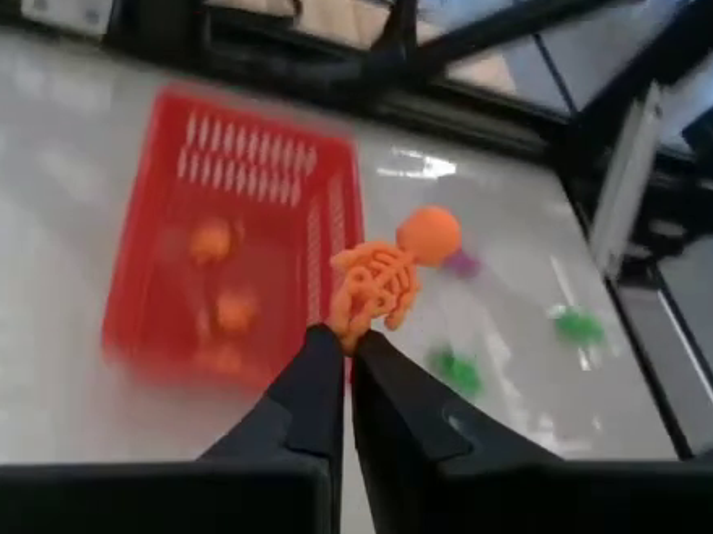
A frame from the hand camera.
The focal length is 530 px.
Estimate how far from the lens point column 221, row 507 is. Answer in centimeters. Reply in plain English.
=> The image puts point column 221, row 507 at a depth of 3.5 centimetres.
Give the pixel coordinates of the red basket.
=> column 229, row 227
How far does point column 537, row 259 lie from the point of view of this shot? Answer in centimeters. Reply in plain English.
=> Looking through the camera, point column 537, row 259 is about 43.7 centimetres away.
